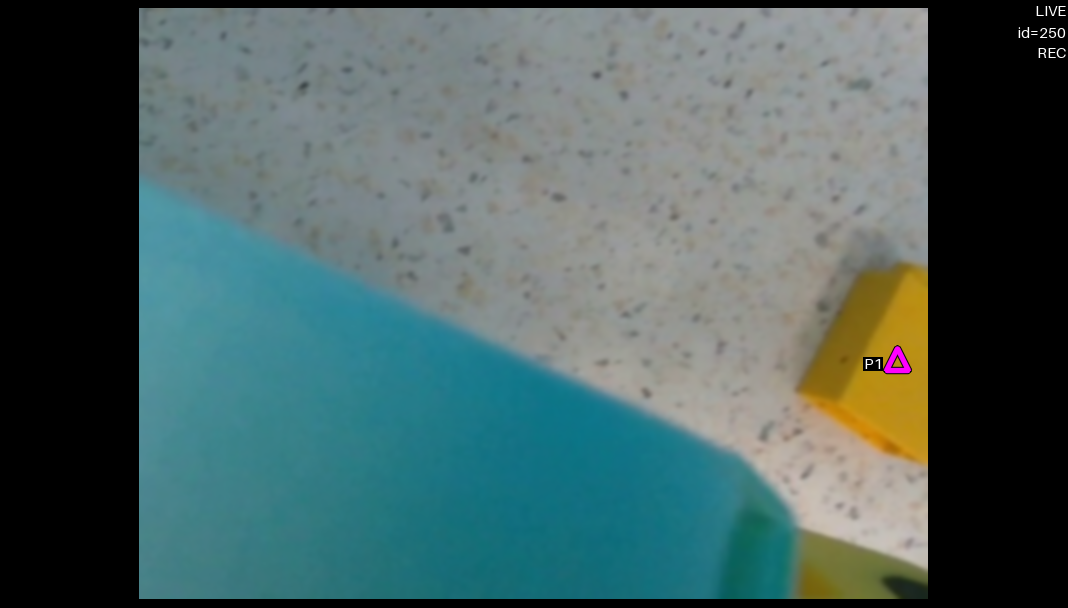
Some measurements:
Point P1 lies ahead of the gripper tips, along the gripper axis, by 6.8 centimeters.
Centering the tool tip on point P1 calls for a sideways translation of 10.7 centimeters right.
